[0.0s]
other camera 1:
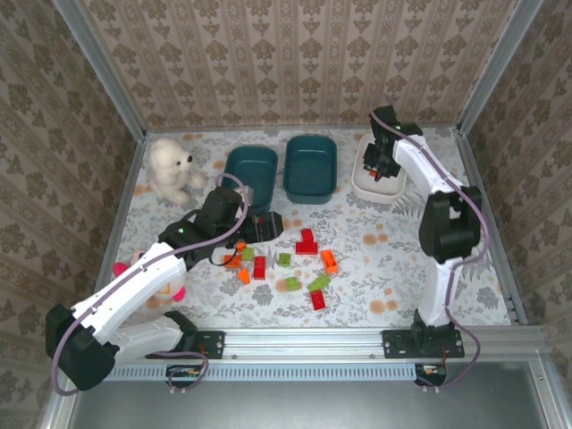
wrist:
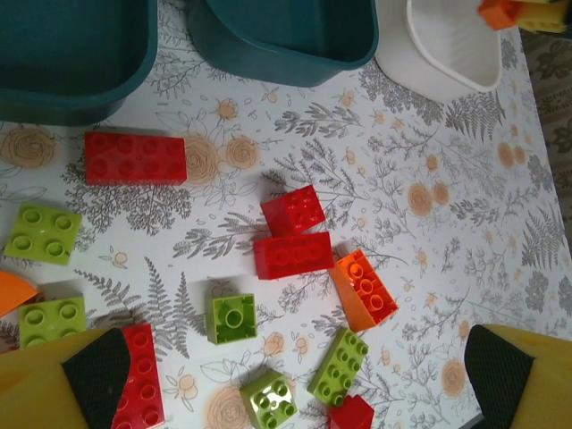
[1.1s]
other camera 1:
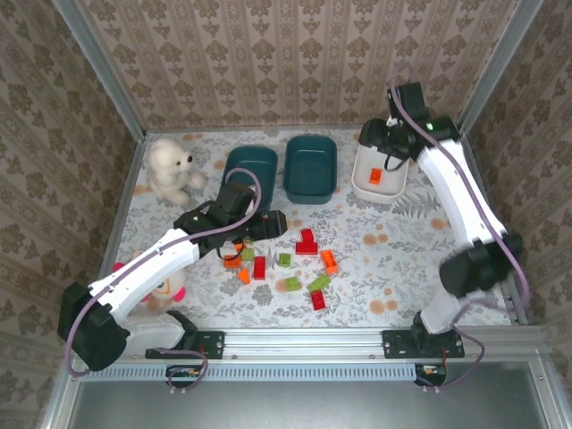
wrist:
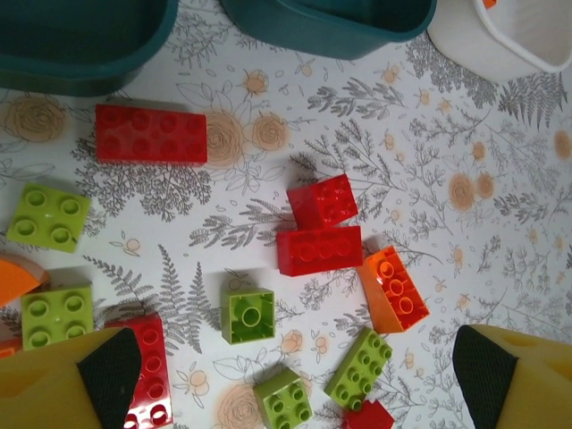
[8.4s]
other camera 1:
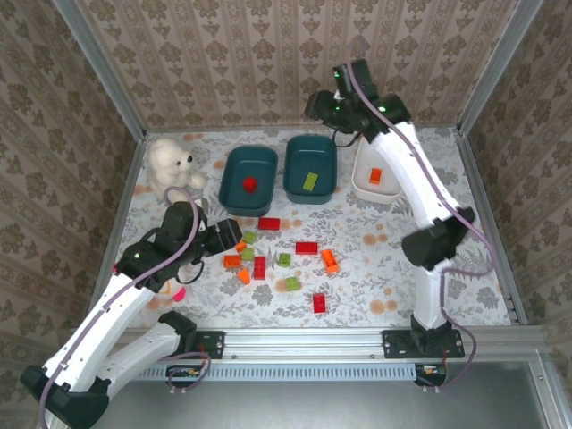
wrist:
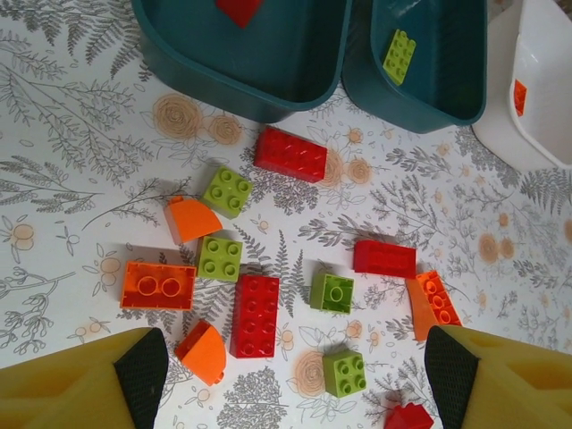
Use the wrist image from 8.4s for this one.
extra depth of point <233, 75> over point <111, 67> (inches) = 1.7
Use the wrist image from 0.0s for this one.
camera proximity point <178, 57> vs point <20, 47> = point <20, 47>
